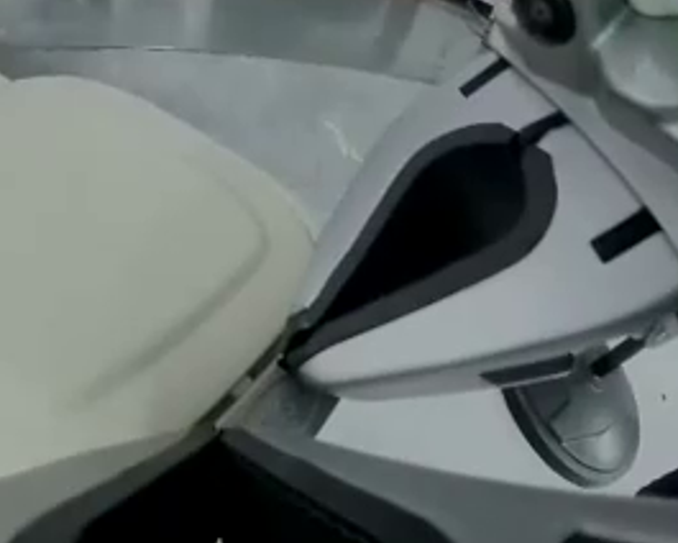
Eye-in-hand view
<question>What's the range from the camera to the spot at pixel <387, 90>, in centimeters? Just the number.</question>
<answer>71</answer>
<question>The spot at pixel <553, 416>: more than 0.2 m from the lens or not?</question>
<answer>Yep.</answer>
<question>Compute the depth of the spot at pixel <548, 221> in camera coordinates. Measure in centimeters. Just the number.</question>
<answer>8</answer>
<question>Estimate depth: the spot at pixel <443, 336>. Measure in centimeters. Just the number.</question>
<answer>9</answer>
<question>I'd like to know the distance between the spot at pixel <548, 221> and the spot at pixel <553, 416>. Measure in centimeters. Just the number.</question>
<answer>63</answer>
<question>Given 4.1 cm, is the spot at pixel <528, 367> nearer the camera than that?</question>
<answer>Nope.</answer>
